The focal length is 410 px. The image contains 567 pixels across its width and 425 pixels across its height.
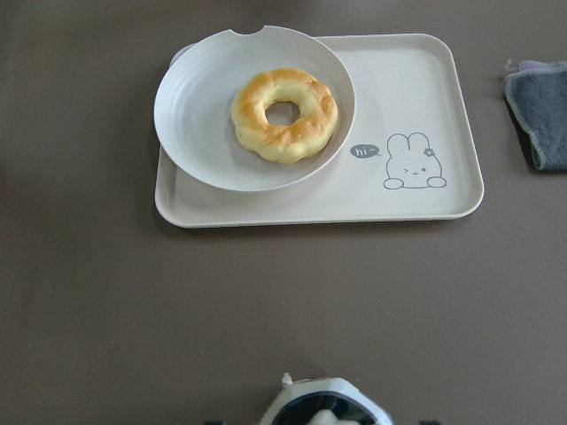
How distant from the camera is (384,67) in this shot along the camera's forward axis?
451 mm

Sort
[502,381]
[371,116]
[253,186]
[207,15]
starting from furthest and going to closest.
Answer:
[207,15]
[371,116]
[253,186]
[502,381]

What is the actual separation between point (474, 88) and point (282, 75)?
0.208m

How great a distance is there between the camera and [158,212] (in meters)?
0.393

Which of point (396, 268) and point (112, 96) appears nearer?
point (396, 268)

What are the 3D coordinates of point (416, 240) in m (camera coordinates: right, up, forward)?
(0.121, -0.027, 0.374)

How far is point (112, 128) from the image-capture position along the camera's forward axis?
0.432 metres

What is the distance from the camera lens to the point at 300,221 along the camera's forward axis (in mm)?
376

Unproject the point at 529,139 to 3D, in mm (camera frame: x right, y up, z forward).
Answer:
(247, 72, 412)

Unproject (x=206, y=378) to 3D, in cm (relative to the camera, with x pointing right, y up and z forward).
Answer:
(-6.3, -13.6, 33.3)

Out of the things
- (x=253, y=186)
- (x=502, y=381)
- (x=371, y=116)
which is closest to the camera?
(x=502, y=381)

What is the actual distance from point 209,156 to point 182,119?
0.173ft

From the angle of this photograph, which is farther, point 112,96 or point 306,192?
point 112,96

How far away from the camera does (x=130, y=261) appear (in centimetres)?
37.4

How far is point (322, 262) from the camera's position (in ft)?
1.208

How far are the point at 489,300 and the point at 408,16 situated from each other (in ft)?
1.094

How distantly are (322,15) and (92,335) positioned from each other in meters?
0.420

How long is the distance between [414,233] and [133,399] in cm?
27.8

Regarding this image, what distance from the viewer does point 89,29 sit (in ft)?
1.600

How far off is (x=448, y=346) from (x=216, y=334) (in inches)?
7.60

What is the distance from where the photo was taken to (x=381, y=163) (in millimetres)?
405

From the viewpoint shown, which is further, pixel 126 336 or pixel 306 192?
pixel 306 192

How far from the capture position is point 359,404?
0.814 ft
